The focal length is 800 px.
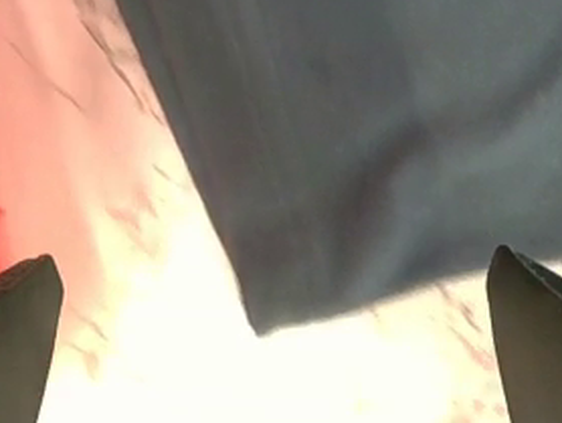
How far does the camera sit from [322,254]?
0.189 m

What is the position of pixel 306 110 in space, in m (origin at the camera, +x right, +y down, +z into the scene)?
(0.005, -0.022, 0.174)

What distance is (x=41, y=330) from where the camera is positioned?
0.141 meters

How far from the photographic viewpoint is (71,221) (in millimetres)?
192

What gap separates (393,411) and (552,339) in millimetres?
98

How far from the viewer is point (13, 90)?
0.179 metres

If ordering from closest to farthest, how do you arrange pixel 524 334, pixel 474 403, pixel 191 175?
pixel 524 334 < pixel 191 175 < pixel 474 403

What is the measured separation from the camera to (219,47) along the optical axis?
16.9 centimetres

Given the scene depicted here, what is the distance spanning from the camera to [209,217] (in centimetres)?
18.8

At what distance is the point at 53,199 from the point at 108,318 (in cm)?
3.5

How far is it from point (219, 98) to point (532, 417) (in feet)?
0.300

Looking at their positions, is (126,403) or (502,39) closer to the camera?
(502,39)

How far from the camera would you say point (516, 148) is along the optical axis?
0.173 metres

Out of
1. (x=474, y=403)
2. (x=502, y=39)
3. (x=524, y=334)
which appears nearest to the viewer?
(x=524, y=334)

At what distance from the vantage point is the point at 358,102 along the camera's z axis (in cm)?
17.2

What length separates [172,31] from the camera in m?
0.168

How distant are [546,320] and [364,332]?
8.3 centimetres

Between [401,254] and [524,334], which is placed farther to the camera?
[401,254]

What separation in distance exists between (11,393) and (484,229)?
10.9cm

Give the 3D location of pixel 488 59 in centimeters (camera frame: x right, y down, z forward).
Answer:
(4.3, -3.2, 16.5)

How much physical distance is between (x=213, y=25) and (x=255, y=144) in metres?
0.028

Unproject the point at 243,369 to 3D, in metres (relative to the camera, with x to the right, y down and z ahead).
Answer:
(-0.010, 0.041, 0.206)
